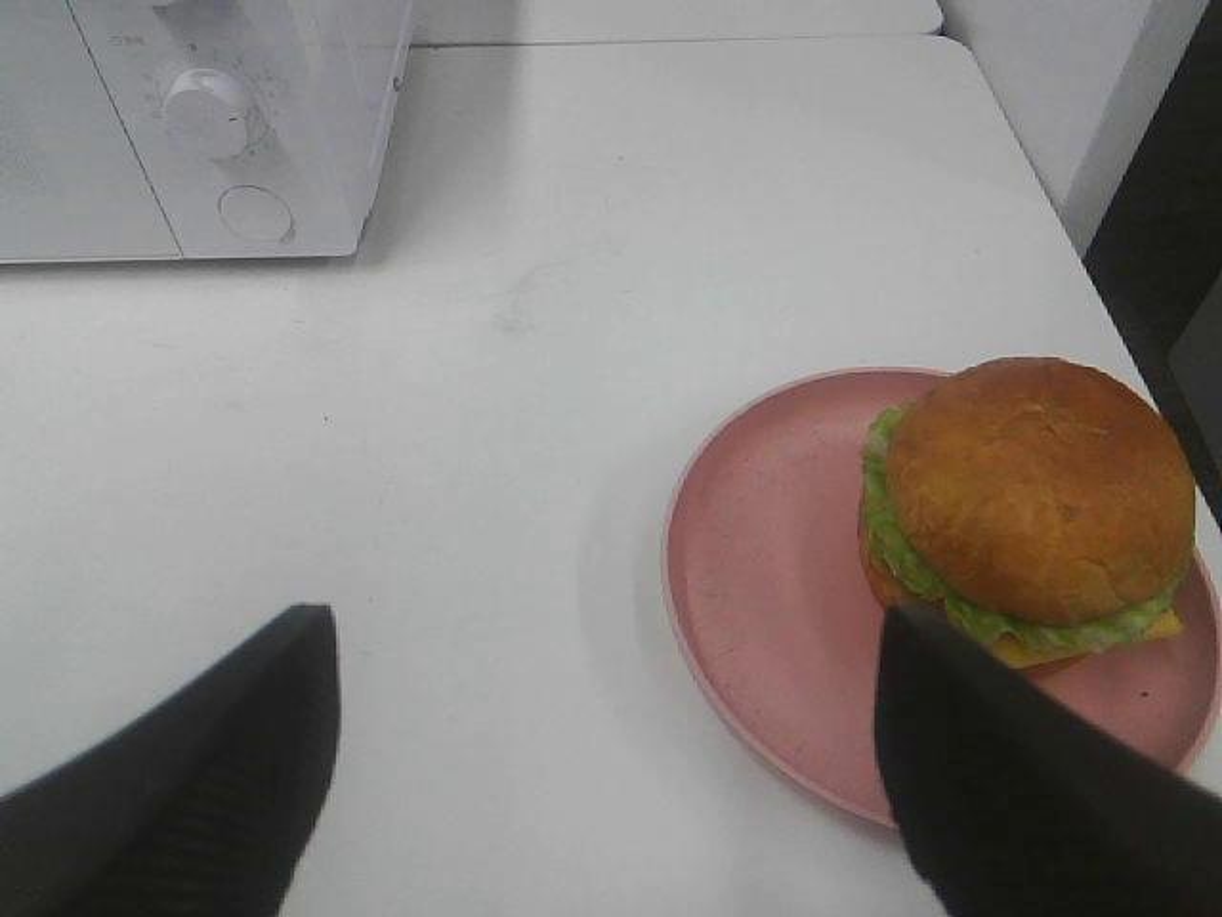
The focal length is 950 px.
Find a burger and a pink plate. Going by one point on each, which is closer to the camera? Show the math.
Burger: pixel (1033, 503), depth ≈ 31.3 cm
Pink plate: pixel (766, 553), depth ≈ 40.0 cm
Depths: 31.3 < 40.0
Closer to the camera: burger
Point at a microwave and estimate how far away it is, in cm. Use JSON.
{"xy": [210, 134], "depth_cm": 43.5}
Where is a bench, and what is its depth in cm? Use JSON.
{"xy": [382, 480], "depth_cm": 43.1}
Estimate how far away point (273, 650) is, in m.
0.10
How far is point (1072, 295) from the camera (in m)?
0.50
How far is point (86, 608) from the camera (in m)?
0.39
